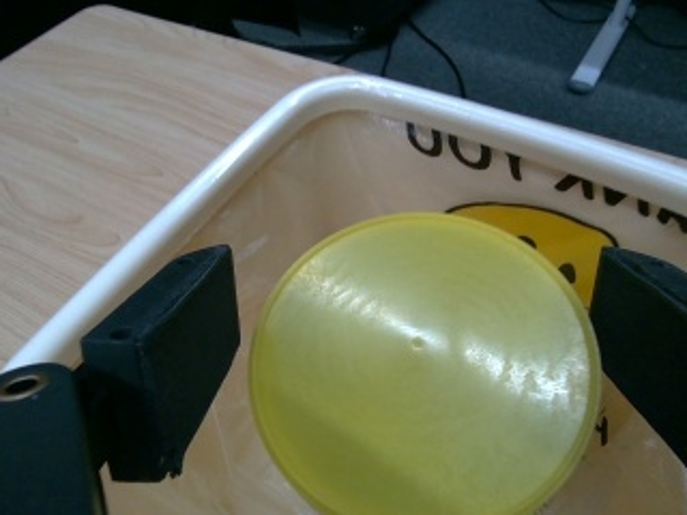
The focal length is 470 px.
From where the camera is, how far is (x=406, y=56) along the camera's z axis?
149.4 cm

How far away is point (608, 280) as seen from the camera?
0.09 metres

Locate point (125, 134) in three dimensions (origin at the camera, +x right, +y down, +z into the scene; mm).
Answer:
(-183, -105, 407)

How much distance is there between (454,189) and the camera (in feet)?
0.56

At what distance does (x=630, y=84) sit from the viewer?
129.1 centimetres

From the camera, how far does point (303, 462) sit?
8.7 cm

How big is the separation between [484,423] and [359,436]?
0.077ft

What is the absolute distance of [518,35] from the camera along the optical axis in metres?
1.49

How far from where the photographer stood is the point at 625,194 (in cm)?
13.4

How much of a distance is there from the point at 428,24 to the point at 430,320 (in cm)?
171.0

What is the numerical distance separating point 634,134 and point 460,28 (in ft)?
2.25

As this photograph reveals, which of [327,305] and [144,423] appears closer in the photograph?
[144,423]

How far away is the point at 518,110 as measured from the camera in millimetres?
1287

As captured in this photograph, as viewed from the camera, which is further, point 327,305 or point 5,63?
point 5,63

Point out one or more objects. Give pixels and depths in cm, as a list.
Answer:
- white bin (522,134): 14.1 cm
- yellow disc (426,365): 9.3 cm

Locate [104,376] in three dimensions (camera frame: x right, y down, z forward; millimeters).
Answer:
(-33, 17, 67)

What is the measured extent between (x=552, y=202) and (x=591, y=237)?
0.02 m

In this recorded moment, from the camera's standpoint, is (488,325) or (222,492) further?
(222,492)
